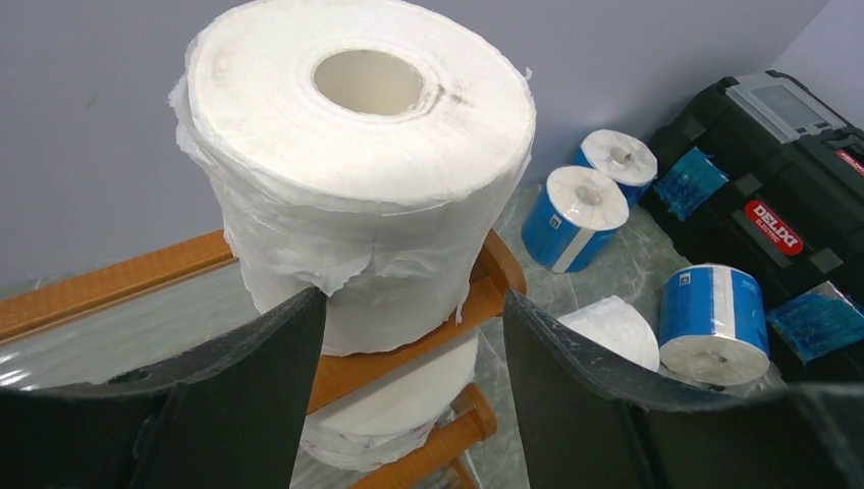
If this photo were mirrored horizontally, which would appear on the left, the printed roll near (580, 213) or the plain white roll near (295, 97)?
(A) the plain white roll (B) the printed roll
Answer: (B)
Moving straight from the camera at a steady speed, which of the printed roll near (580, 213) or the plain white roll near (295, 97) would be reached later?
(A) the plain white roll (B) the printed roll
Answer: (B)
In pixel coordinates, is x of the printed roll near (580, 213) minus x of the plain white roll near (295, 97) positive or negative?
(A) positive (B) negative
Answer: (A)
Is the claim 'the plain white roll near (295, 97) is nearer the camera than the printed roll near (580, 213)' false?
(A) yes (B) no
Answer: (B)
